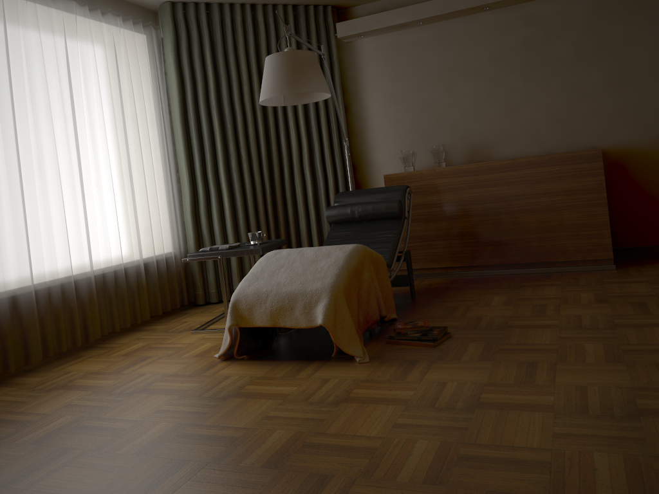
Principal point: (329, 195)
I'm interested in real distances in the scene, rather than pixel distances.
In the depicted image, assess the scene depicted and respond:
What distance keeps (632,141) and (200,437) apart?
12.9 ft

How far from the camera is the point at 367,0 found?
5.11m

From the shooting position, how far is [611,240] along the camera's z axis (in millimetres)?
4152

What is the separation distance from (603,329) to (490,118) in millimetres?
2450

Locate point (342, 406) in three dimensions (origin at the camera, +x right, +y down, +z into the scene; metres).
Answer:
(0.05, 0.82, 2.20)

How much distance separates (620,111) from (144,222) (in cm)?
378

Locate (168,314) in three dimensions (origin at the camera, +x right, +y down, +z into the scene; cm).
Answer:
(-126, 93, 447)

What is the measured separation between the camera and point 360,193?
14.1ft

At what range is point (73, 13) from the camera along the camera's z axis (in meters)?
3.78

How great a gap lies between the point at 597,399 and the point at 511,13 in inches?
141

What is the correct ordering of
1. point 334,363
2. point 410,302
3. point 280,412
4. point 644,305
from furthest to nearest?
1. point 410,302
2. point 644,305
3. point 334,363
4. point 280,412

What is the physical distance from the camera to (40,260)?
11.1 feet

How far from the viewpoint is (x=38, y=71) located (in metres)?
3.53

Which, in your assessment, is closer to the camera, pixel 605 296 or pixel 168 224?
pixel 605 296

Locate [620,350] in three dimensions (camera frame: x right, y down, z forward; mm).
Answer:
(1259, 669, 2463)

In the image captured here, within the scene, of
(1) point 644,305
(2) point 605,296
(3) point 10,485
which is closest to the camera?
(3) point 10,485

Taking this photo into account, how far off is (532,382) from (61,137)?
10.1 ft

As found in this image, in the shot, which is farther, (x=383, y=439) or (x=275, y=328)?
(x=275, y=328)

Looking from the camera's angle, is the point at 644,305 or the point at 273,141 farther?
the point at 273,141

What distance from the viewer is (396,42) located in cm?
513

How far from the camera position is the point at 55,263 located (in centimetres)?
346

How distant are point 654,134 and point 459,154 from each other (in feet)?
4.90

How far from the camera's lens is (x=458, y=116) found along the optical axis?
4956mm
